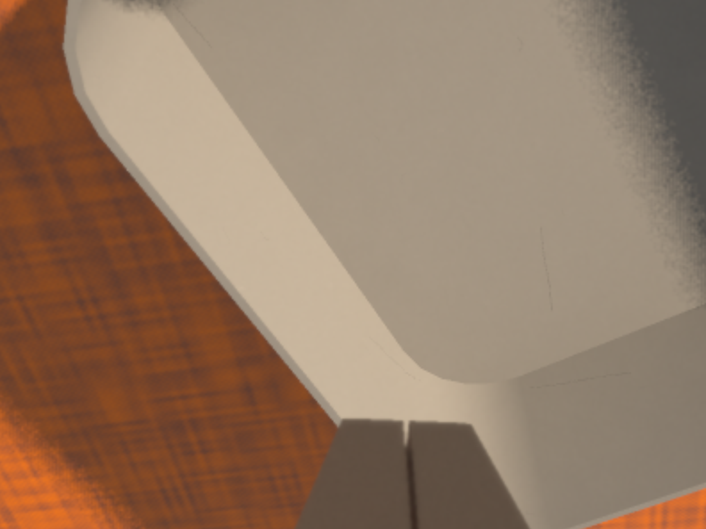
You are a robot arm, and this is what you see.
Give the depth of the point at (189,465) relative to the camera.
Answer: 33.0 cm
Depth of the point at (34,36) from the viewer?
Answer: 23.6 cm
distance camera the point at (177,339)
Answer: 29.5 cm
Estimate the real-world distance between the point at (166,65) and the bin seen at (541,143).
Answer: 9.9 cm
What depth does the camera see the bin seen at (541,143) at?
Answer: 25.0 cm
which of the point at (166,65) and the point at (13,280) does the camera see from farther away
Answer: the point at (13,280)
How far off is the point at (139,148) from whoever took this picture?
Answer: 18.8 cm
